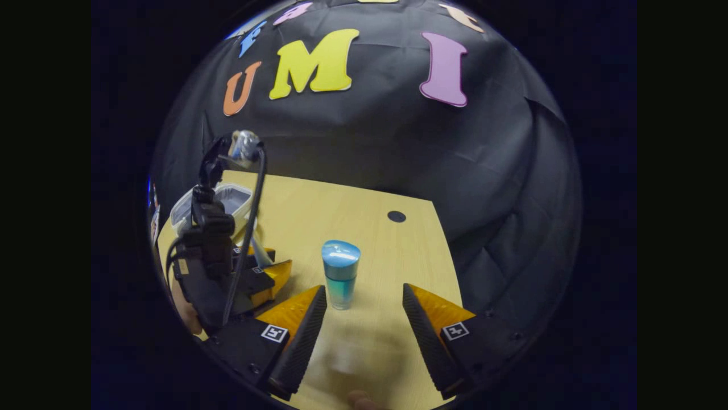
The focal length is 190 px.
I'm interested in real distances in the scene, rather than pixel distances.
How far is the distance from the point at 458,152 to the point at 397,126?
0.234m

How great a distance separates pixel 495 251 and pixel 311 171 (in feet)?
3.053

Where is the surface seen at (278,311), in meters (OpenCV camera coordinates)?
(-0.054, 0.066, 0.100)

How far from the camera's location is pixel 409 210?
1.923 ft

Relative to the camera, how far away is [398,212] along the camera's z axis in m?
0.573

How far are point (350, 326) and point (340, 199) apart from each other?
0.446 m

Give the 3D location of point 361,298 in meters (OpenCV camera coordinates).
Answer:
(-0.001, 0.156, 0.312)

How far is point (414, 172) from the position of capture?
63.5cm

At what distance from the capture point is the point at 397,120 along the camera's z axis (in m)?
0.525

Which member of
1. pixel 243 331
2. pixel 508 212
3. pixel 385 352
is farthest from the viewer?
pixel 508 212

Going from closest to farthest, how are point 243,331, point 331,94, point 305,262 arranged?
1. point 243,331
2. point 305,262
3. point 331,94

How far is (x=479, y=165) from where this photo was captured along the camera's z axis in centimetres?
56.5

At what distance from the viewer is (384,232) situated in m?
0.483

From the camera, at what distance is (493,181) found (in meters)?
0.588

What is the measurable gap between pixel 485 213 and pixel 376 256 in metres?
0.587

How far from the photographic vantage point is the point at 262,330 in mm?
69

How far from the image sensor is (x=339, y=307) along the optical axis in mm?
272

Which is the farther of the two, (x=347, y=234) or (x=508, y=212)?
(x=508, y=212)

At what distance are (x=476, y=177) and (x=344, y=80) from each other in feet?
2.018

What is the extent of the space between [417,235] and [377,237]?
0.113 meters

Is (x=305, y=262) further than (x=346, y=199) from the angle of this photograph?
No

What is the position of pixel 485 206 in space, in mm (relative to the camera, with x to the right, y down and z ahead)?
(518, -74, 663)

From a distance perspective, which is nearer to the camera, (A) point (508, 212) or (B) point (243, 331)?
(B) point (243, 331)
